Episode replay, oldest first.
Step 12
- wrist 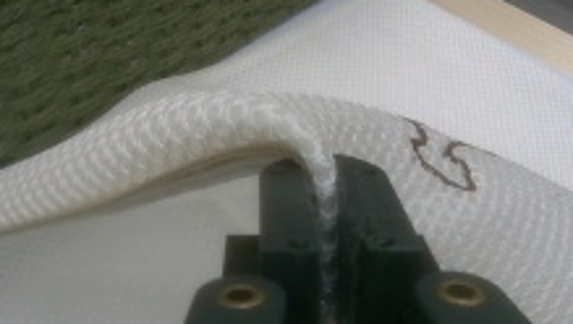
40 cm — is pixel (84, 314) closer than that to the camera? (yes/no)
Yes
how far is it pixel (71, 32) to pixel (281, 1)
15.3 cm
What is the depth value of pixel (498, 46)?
38.1 cm
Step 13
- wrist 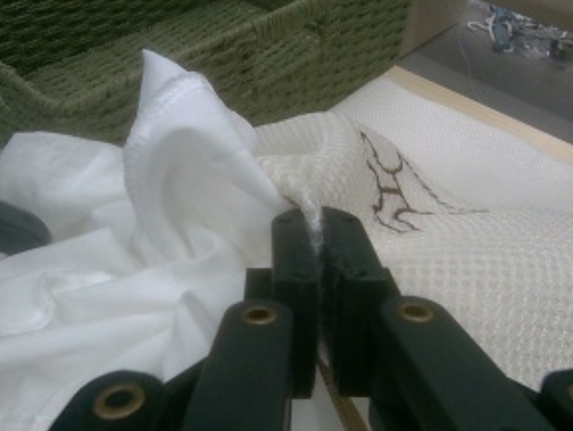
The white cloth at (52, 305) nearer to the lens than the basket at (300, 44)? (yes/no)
Yes
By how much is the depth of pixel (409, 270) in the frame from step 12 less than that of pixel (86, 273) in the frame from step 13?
8.6 cm
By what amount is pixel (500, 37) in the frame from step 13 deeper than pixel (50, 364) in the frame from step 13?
161.2 cm
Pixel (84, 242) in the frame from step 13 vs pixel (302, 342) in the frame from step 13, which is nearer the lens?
Pixel (302, 342) in the frame from step 13
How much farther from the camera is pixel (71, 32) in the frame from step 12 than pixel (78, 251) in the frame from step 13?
8.3 cm
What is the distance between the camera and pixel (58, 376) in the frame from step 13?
15.2 cm
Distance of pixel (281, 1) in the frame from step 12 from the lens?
36.4 cm
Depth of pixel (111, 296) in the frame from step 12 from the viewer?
23.3 cm
